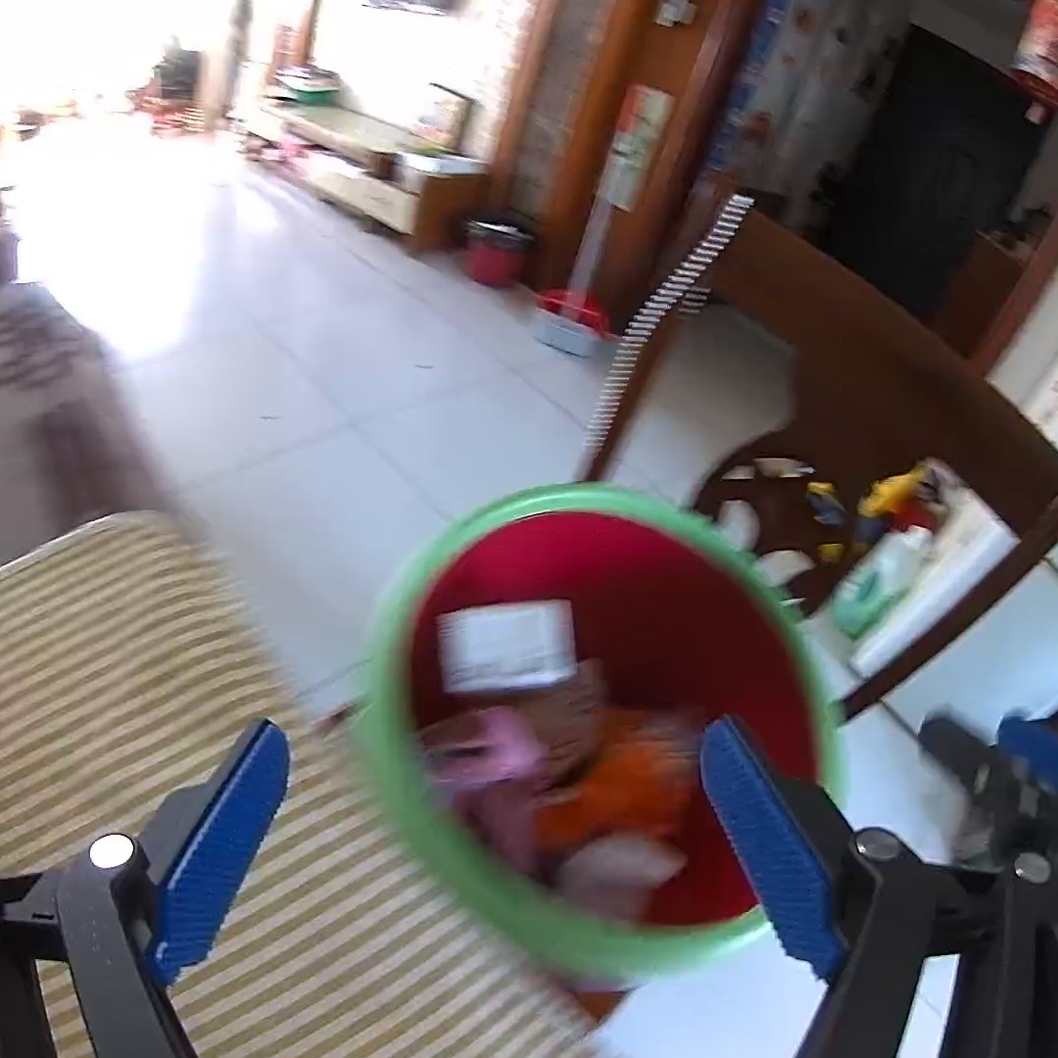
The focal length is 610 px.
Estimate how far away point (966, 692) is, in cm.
116.8
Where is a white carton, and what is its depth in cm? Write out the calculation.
Location: (508, 647)
Endpoints: (502, 603), (511, 694)
Apparent span = √((511 − 502)² + (694 − 603)²) = 91 px
Real span ≈ 4.4 cm
Distance = focal length × real span ÷ apparent span = 610 × 4.4 ÷ 91 = 29.5 cm
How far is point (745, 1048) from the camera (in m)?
0.769
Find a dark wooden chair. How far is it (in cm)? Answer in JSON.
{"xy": [846, 341], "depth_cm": 41.1}
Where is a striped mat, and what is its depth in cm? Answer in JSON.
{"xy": [308, 1027], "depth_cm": 18.0}
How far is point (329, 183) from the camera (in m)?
2.401
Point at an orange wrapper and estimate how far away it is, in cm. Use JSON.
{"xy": [606, 792], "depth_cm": 31.5}
